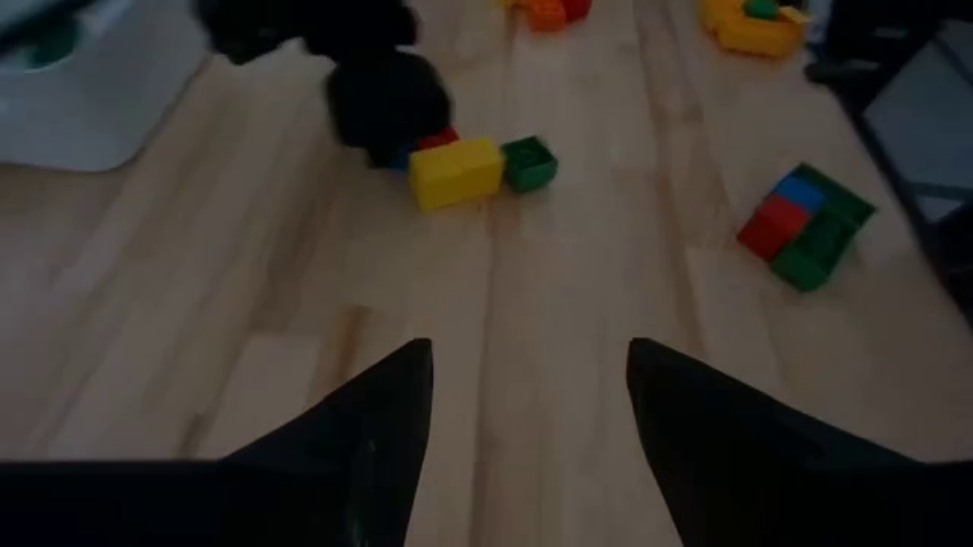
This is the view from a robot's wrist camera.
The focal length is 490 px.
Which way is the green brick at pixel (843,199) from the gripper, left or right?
Right.

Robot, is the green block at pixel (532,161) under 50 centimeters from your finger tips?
Yes.

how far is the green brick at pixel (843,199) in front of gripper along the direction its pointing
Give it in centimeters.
27 centimeters.

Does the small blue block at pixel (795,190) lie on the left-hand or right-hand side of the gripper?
Right.

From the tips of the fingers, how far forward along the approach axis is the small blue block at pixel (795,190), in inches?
10 inches.

